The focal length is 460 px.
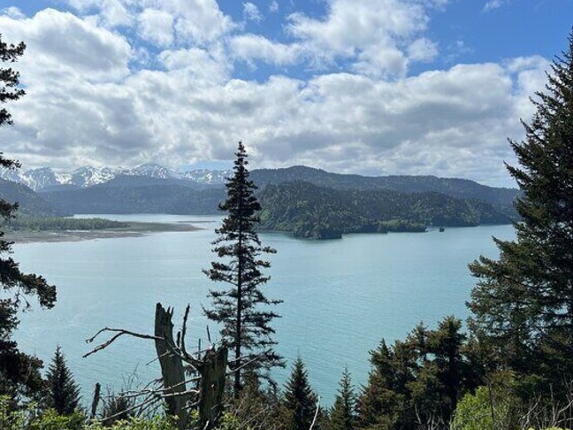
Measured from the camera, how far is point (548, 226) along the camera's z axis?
13.4 metres

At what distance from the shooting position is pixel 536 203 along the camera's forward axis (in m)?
14.0

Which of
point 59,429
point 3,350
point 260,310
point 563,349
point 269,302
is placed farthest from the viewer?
point 260,310

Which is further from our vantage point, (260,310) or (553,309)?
(260,310)

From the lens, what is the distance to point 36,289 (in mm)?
10135

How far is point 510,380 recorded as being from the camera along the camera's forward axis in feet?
46.7

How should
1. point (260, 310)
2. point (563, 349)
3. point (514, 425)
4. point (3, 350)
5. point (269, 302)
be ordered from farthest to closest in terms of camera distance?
point (260, 310) > point (269, 302) > point (563, 349) > point (514, 425) > point (3, 350)

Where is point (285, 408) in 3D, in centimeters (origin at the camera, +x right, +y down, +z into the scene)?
(-9, 891, 2116)

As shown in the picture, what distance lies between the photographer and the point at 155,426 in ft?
12.0

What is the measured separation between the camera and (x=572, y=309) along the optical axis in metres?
13.2

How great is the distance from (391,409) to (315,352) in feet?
46.7

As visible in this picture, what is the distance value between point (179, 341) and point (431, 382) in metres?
18.5

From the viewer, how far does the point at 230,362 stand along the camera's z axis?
15.7ft

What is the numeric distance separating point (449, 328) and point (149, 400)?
1904 cm

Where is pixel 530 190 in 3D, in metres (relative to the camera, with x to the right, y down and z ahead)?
(6.90, -0.68, 13.62)

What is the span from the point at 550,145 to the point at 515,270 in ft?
11.9

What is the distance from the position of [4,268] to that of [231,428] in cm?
810

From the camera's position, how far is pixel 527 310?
13.6 metres

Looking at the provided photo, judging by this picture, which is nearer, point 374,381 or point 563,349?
point 563,349

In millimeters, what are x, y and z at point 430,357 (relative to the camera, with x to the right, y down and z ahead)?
(10269, 10300, 33847)

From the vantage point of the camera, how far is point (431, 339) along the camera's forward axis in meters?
21.0

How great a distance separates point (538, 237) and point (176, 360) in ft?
40.7

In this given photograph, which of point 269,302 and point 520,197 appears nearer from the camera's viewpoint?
point 520,197
